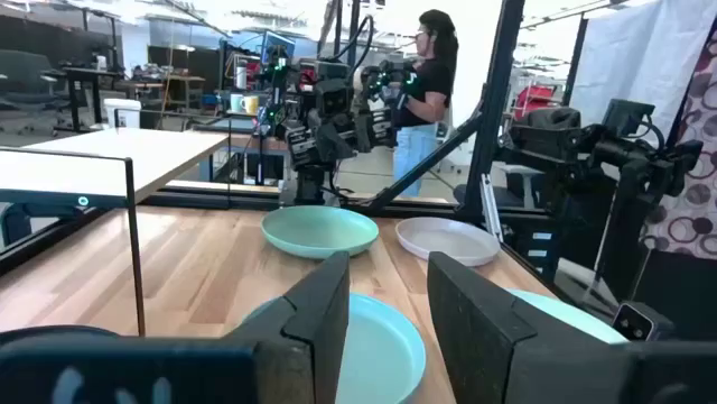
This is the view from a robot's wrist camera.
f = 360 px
The estimated depth of the surface at (x=171, y=276) from the camera is 47.4 cm.
The distance from the surface at (x=410, y=352) to the surface at (x=320, y=312) is 33.4 cm.
Depth-wise, the surface at (x=64, y=111) exceeds the surface at (x=410, y=352) by 364.5 cm.
Looking through the camera, the surface at (x=102, y=56) is about 390.7 cm away.
